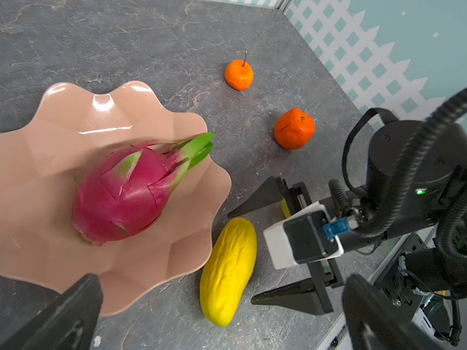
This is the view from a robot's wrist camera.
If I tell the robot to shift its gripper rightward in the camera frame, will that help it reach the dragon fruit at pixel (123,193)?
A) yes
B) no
B
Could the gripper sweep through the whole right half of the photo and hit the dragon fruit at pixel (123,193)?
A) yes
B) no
B
